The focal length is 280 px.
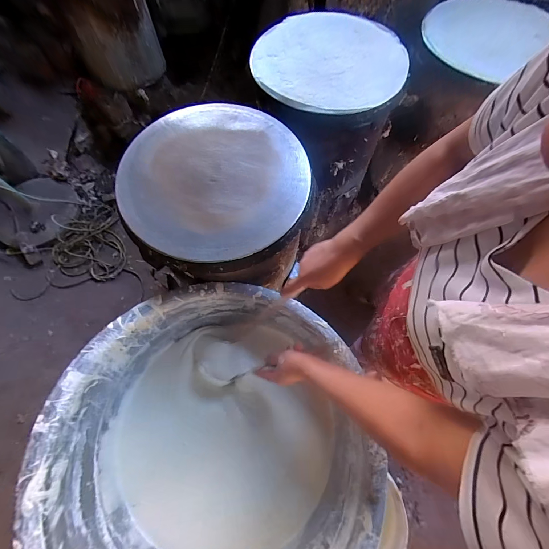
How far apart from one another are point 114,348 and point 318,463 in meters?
0.465

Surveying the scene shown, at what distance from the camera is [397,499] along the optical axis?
69.0cm

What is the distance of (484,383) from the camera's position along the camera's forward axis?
174mm

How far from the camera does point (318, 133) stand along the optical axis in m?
0.634

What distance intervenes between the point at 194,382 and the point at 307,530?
34.1 centimetres

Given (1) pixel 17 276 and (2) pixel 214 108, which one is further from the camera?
(1) pixel 17 276

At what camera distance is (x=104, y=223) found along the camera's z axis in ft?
4.522

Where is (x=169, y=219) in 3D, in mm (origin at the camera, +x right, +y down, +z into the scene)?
(-188, -98, 498)

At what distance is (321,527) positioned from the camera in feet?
1.604

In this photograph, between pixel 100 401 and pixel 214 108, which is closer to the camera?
pixel 100 401

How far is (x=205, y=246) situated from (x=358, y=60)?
58.5cm

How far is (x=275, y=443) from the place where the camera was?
61.8 cm

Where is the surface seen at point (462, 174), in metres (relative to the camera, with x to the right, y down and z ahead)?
(0.170, -0.090, 0.251)

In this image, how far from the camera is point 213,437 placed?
62.0cm

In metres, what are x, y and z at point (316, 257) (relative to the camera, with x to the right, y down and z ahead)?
(0.067, -0.027, 0.443)

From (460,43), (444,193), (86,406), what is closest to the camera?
(444,193)

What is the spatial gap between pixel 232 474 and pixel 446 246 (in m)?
0.609

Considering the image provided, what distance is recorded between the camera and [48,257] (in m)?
1.293

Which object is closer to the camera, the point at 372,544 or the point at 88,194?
the point at 372,544

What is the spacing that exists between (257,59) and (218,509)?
3.258ft

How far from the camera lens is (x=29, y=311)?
4.042ft

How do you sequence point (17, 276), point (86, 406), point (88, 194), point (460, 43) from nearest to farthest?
point (86, 406) → point (460, 43) → point (17, 276) → point (88, 194)

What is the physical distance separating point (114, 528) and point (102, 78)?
1540 mm
